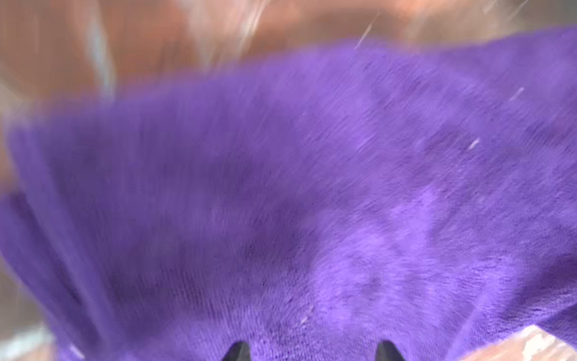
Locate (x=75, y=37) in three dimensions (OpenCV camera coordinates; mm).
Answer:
(-62, -39, 100)

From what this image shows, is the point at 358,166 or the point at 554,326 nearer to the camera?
the point at 358,166

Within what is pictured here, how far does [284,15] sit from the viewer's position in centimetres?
12.0

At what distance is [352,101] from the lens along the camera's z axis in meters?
0.118

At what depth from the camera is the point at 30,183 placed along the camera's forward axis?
9.8cm

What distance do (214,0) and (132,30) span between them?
0.027 metres

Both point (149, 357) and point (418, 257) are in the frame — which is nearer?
point (149, 357)

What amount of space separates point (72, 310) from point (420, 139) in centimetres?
13.0

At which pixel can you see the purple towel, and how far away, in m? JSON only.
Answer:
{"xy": [328, 211], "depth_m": 0.124}

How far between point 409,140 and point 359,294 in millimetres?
62

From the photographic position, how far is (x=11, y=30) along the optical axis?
0.095 meters

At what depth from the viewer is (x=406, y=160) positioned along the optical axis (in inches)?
4.99

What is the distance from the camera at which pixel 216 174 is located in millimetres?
109

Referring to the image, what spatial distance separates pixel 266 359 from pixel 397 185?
3.16 inches

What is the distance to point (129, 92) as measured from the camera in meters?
0.107

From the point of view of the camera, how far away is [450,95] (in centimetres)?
12.6

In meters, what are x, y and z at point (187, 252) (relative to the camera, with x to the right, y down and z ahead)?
(-0.032, 0.022, 0.110)

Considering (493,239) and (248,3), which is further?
(493,239)
